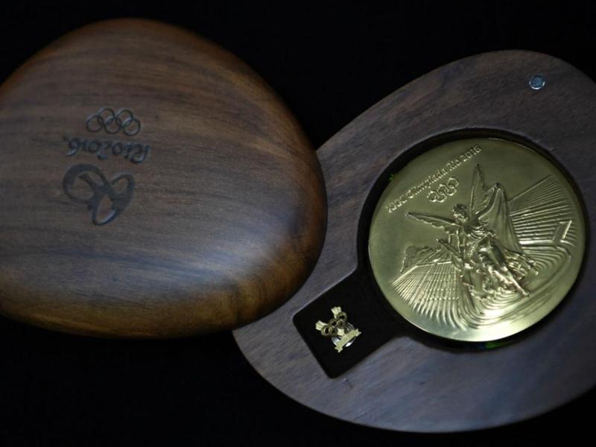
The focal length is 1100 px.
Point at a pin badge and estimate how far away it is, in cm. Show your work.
Pixel: (338, 329)
Opposite edges: (329, 319), (351, 343)
Apparent size = √((351 - 329)² + (343 - 319)²) = 33 px
True size ≈ 1.3 cm
Distance = focal length × true size / apparent size = 1100 × 1.3 / 33 = 43.3 cm
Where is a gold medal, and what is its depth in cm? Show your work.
Pixel: (477, 238)
Opposite edges: (373, 271), (580, 208)
Apparent size = √((580 - 373)² + (271 - 208)²) = 216 px
True size ≈ 8.5 cm
Distance = focal length × true size / apparent size = 1100 × 8.5 / 216 = 43.3 cm
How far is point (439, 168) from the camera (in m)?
0.445
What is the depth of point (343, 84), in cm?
51.6
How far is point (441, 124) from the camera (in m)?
0.446
